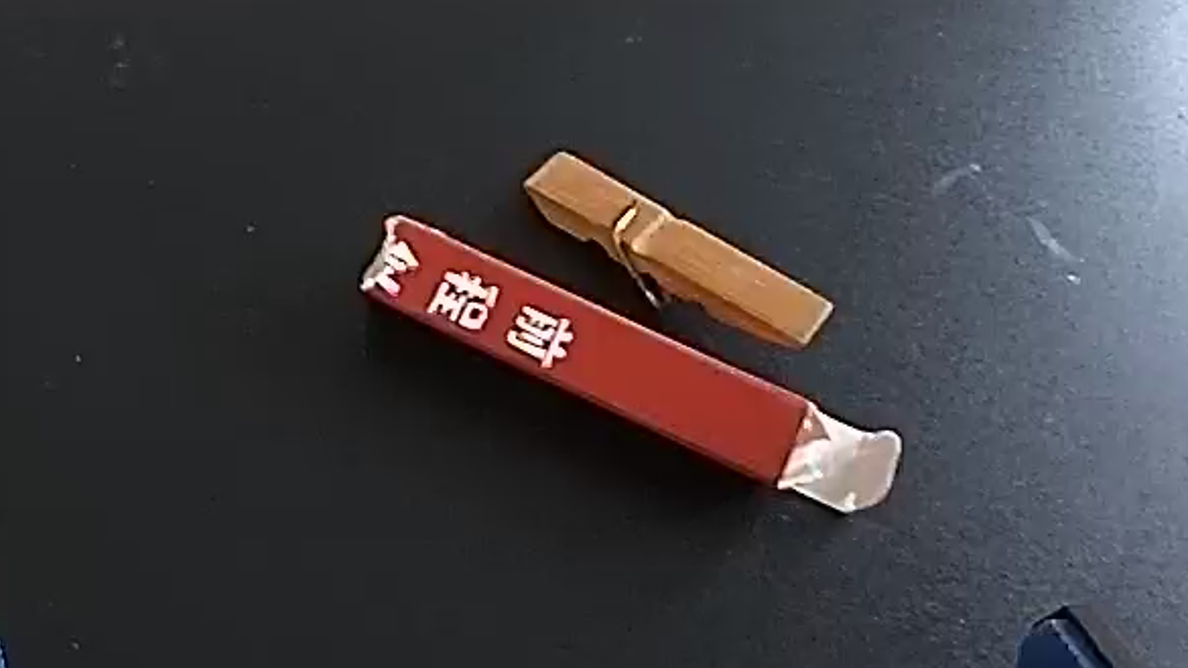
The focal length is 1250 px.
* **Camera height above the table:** 7.4 in
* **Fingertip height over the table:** 2.4 in
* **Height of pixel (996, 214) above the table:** 0.0 in
